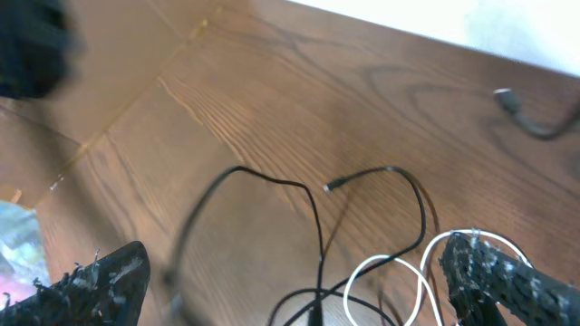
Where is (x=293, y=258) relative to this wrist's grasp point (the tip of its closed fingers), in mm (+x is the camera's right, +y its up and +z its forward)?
(8, -98, 309)

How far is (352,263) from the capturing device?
1.207 ft

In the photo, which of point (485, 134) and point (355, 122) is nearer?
point (485, 134)

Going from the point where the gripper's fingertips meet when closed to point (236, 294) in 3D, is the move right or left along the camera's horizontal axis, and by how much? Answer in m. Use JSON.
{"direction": "left", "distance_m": 0.071}

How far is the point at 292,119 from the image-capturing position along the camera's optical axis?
515 mm

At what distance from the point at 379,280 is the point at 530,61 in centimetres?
34.6

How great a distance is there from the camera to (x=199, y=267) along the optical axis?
46.1 cm

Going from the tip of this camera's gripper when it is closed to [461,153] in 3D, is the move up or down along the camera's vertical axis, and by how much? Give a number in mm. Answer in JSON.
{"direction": "up", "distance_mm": 45}

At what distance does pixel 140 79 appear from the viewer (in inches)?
30.40

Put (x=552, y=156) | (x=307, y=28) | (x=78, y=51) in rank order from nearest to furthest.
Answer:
1. (x=552, y=156)
2. (x=307, y=28)
3. (x=78, y=51)

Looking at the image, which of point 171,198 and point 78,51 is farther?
point 78,51

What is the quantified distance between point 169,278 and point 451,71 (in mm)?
543

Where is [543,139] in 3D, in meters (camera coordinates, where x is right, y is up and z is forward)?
(0.299, 0.026, 0.340)

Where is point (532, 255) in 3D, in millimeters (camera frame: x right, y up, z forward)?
(251, -96, 298)

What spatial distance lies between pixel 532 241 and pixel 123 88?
33.94 inches

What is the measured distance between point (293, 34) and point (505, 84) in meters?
0.40

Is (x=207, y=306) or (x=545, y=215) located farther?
(x=207, y=306)

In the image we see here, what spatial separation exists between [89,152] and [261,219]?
0.58 m

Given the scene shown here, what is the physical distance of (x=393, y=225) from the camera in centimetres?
36.7

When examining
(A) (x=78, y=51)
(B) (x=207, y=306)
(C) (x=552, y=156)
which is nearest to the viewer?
(C) (x=552, y=156)

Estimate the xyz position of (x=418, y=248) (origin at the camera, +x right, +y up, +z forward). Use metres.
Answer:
(0.154, -0.102, 0.344)

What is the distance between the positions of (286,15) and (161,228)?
1.706 feet

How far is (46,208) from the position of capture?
730 millimetres

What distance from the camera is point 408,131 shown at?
0.41 metres

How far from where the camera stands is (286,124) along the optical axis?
1.694 ft

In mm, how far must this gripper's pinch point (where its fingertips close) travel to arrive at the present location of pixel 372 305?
295

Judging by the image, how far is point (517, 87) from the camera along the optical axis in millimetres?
378
